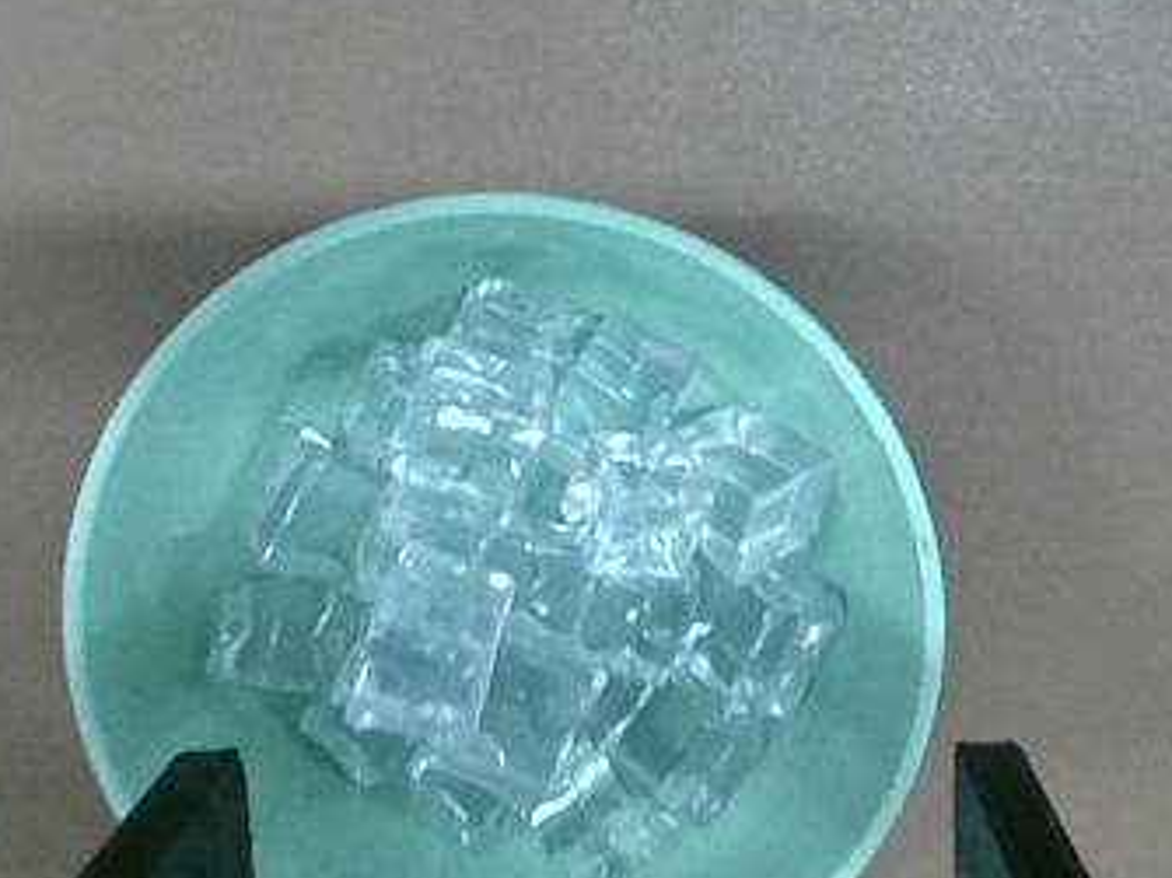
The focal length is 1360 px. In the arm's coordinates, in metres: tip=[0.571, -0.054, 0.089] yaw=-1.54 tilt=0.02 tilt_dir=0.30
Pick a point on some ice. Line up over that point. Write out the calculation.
Ice: pixel (526, 582)
Going straight down, the gripper lands at: (625, 605)
Offset right in the image ≈ -0.017 m
Offset up in the image ≈ 0.005 m
Image right, in the arm's axes = (cos(yaw), sin(yaw)) = (cos(-1.54), sin(-1.54)) = (0.031, -1.000)
Image up, in the arm's axes = (-sin(yaw), cos(yaw)) = (1.000, 0.031)
Move = offset right × image right + offset up × image up = -0.017 × (0.031, -1.000) + 0.005 × (1.000, 0.031) = (0.004, 0.017) m
Target = tip + move = (0.571, -0.054) + (0.004, 0.017) = (0.575, -0.037) m
Distance to move = √(0.004² + 0.017²) = 0.017 m
Already lined up (within 0.02 m)? 0.017 < 0.02, so yes
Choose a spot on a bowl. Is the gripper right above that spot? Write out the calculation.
Bowl: pixel (169, 466)
Going straight down, the gripper lands at: (625, 605)
Offset right in the image ≈ -0.073 m
Offset up in the image ≈ 0.028 m
Image right, in the arm's axes = (cos(yaw), sin(yaw)) = (cos(-1.54), sin(-1.54)) = (0.031, -1.000)
Image up, in the arm's axes = (-sin(yaw), cos(yaw)) = (1.000, 0.031)
Move = offset right × image right + offset up × image up = -0.073 × (0.031, -1.000) + 0.028 × (1.000, 0.031) = (0.026, 0.074) m
Target = tip + move = (0.571, -0.054) + (0.026, 0.074) = (0.597, 0.020) m
Distance to move = √(0.026² + 0.074²) = 0.078 m
Lined up (within 0.02 m)? 0.078 ≥ 0.02, so no
